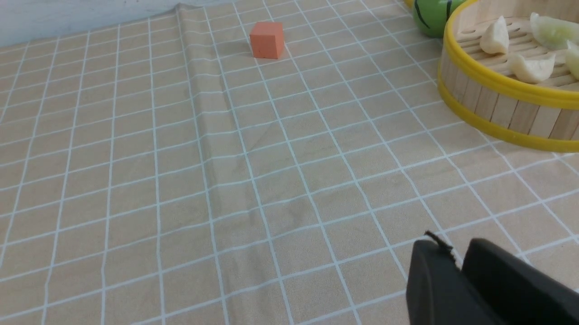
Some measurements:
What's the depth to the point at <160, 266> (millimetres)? 349
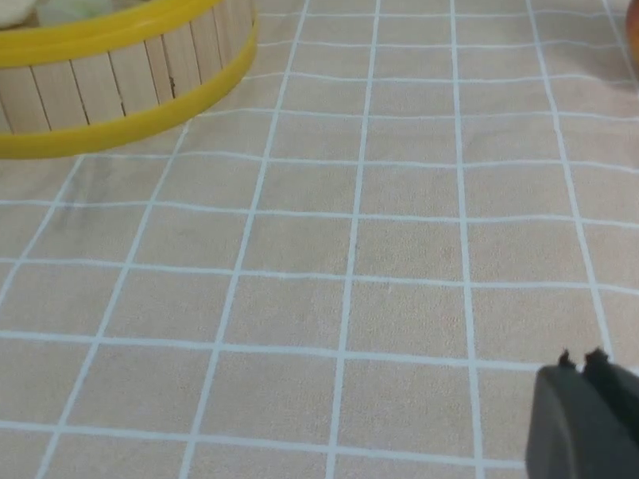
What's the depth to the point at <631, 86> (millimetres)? 408
